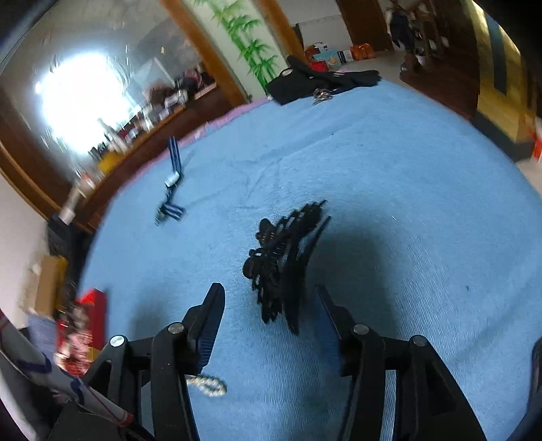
What's the distance from my viewpoint to point (381,167)? 19.9 centimetres
what is distance of point (183,121) to the camera 60.4 centimetres
Could you estimate how much farther point (173,151) is from the camera than the black ornate hair clip at pixel (282,257)? 22.9 centimetres
Along the viewing direction, how far away is point (345,243)? 17.4 centimetres
Measure how far the black ornate hair clip at pixel (282,257) and point (381,167) are from each other. 15.4 centimetres
